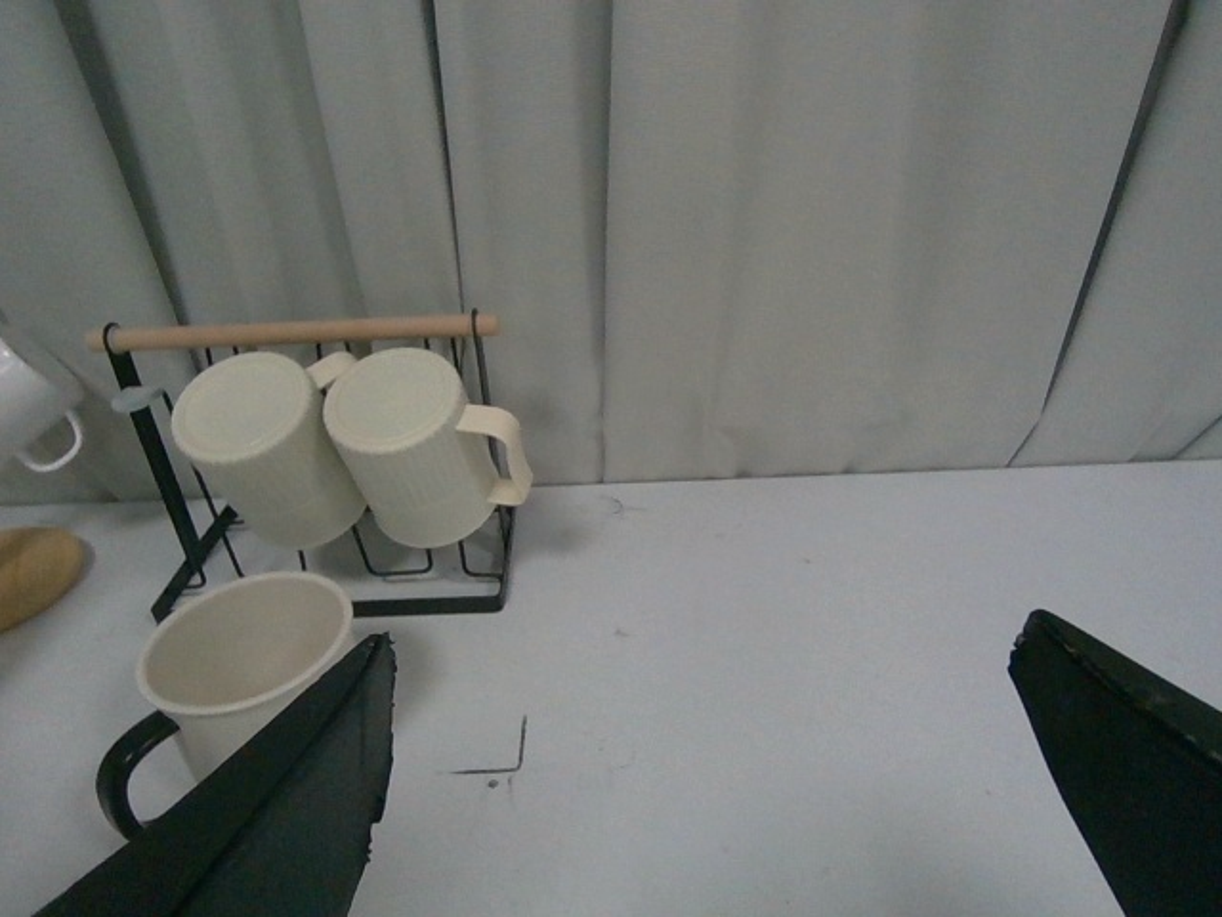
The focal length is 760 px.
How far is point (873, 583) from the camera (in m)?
0.511
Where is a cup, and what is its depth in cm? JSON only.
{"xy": [409, 438], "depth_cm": 39.4}
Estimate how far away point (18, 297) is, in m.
0.503
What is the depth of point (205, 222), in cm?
49.4
